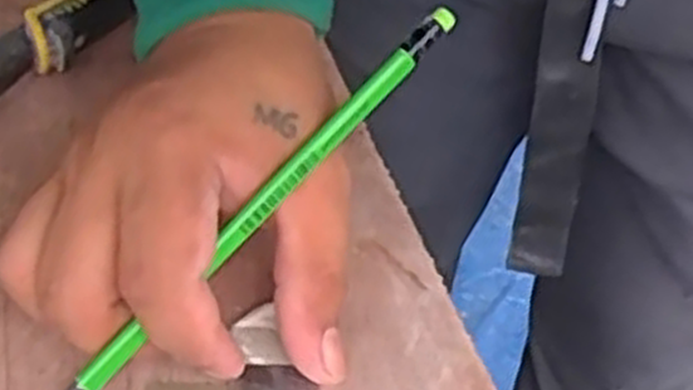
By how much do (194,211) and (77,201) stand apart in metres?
0.038

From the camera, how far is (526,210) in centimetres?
54.6

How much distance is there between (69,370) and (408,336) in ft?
0.358

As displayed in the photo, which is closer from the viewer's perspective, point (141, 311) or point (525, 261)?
point (141, 311)

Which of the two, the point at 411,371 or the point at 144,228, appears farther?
the point at 411,371

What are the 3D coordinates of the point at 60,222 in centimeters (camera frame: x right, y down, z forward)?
(-8.3, 0.8, 27.5)

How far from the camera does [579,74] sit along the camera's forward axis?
1.593ft

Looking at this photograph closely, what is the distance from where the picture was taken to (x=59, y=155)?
364mm

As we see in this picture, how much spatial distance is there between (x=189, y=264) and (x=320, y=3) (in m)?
0.122

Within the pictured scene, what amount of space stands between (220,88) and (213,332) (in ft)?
0.236

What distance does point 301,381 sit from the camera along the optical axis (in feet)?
0.967

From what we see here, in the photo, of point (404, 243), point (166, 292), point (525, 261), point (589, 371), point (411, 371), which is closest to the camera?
point (166, 292)

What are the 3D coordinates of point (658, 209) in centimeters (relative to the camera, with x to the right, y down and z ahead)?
(16.7, 0.8, 52.4)

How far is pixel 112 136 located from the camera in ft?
0.909

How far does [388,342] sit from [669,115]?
0.841 feet

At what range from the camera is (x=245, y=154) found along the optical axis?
28.4 centimetres

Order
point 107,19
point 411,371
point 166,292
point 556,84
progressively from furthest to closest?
point 556,84 > point 107,19 > point 411,371 > point 166,292

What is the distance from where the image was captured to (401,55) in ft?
0.970

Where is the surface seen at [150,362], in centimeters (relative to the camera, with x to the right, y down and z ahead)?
(-6.0, 5.1, 29.1)

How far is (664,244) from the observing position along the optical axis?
20.86 inches

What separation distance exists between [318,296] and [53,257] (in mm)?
79

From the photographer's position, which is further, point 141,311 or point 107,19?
point 107,19

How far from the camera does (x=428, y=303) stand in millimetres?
332
